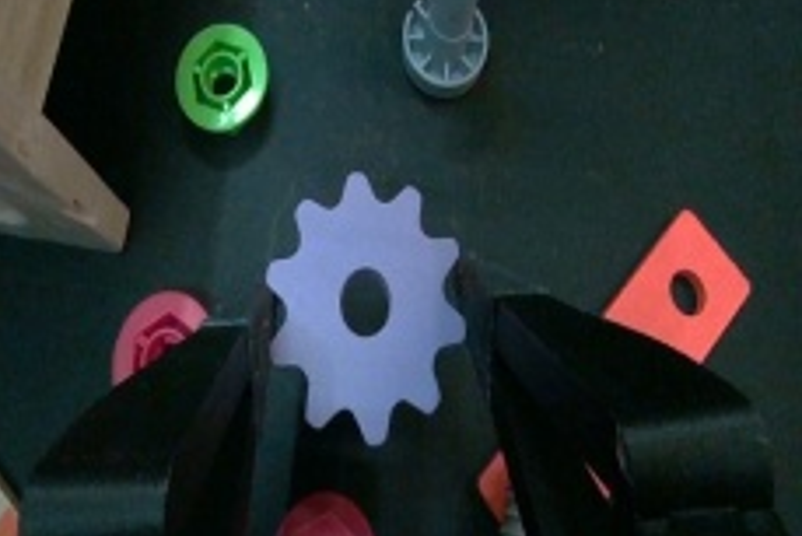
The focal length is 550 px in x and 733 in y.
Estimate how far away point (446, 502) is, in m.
0.179
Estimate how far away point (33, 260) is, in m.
0.201
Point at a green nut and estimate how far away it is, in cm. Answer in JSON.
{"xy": [222, 75], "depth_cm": 21.3}
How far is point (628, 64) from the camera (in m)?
0.226
